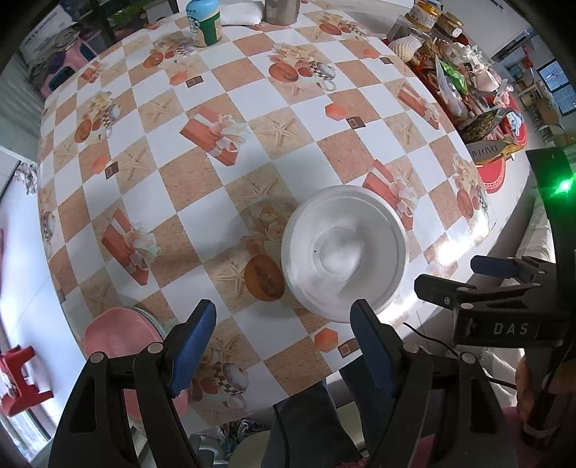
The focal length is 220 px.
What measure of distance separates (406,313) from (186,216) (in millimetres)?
300

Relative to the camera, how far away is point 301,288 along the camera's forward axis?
190 mm

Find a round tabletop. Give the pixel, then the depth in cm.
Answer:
(251, 172), 24.2 cm

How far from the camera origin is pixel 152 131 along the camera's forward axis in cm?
23.0

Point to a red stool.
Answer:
[18,381]

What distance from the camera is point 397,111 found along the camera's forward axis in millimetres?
274

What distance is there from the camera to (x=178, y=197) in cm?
23.0

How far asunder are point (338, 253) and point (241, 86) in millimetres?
261

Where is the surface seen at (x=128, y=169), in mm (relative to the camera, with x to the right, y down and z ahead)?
(-202, -100, 224)

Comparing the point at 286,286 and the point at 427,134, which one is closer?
the point at 286,286

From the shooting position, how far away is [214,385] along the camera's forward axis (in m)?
0.22

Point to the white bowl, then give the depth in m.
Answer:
[343, 252], 0.242 m

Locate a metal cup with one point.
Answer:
(281,11)

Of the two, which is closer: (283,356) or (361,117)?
(283,356)

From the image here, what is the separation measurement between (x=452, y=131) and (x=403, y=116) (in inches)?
4.68

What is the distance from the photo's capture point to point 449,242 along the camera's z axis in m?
0.27

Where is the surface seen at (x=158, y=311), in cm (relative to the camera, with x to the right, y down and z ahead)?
(-14.5, 7.7, 21.9)

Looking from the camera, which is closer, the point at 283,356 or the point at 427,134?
the point at 283,356

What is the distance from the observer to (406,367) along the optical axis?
63mm

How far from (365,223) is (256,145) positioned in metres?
0.16

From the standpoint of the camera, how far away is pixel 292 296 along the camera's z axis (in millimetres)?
238

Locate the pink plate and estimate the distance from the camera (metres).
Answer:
(119, 345), 0.187 metres
